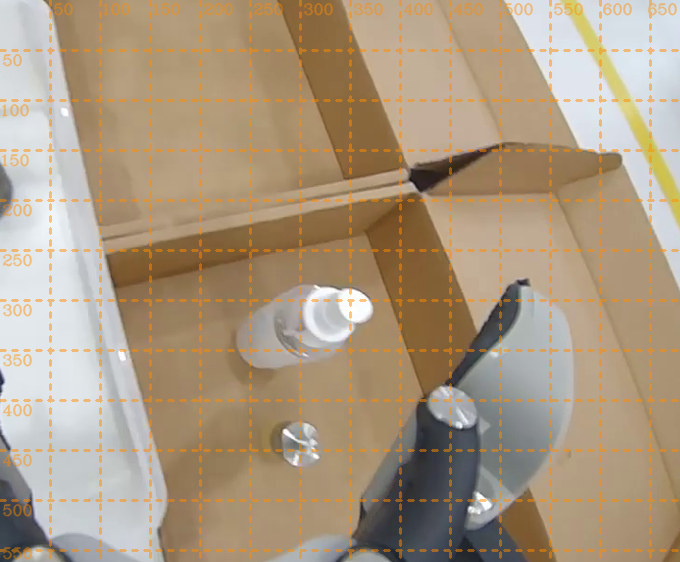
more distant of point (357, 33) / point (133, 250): Point (357, 33)
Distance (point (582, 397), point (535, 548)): 118 millimeters
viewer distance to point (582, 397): 369 millimeters
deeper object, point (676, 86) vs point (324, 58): Point (676, 86)
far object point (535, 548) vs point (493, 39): Point (493, 39)
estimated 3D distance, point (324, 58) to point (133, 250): 229 millimeters
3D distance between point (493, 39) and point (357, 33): 219 millimeters
